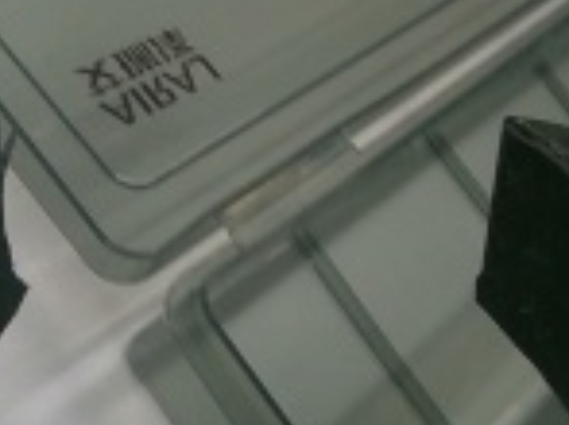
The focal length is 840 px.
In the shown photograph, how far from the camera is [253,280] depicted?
0.568ft

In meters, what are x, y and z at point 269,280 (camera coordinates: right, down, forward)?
(-0.004, 0.014, 0.175)

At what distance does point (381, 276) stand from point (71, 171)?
7.1 centimetres

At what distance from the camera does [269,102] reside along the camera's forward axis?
19.2 centimetres

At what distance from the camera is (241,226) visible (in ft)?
0.45

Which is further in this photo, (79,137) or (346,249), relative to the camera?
(346,249)

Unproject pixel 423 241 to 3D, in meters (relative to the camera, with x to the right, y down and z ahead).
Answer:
(0.031, 0.006, 0.197)

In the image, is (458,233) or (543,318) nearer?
(543,318)

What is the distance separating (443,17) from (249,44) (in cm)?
6.0

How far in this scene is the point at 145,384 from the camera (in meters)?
0.15

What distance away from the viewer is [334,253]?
18.5 cm

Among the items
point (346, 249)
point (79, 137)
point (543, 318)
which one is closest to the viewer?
point (543, 318)

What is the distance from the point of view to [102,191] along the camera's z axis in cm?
16.6

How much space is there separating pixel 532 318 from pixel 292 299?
81mm

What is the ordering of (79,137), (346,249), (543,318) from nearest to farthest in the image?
1. (543,318)
2. (79,137)
3. (346,249)

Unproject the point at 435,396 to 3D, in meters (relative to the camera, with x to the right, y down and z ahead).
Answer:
(0.031, 0.038, 0.184)

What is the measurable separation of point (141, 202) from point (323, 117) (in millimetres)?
51

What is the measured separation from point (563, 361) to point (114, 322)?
8.8 centimetres

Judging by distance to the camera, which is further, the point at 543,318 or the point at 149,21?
the point at 149,21

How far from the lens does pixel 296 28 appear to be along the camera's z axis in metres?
0.20

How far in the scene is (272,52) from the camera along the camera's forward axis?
0.20 m

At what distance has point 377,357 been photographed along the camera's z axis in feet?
0.59

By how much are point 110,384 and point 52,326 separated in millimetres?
15
